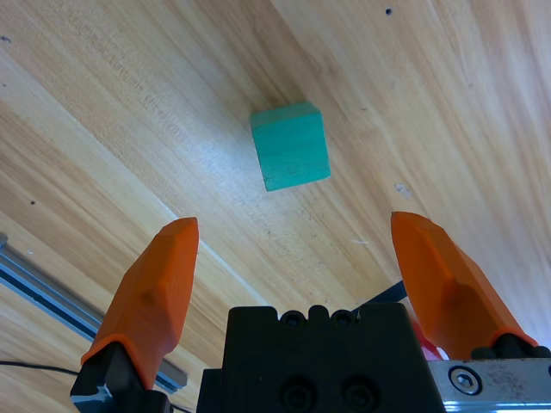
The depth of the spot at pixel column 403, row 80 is 22.2 centimetres.
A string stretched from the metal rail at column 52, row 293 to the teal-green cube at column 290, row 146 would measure 21.9 centimetres.
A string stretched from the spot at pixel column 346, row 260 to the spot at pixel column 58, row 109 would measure 23.4 centimetres.
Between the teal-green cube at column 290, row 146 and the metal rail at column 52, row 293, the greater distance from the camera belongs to the metal rail.
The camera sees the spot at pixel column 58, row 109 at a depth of 21.2 centimetres.
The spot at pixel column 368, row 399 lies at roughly 6.3 centimetres from the camera.
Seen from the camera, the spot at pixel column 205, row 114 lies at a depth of 22.1 centimetres.
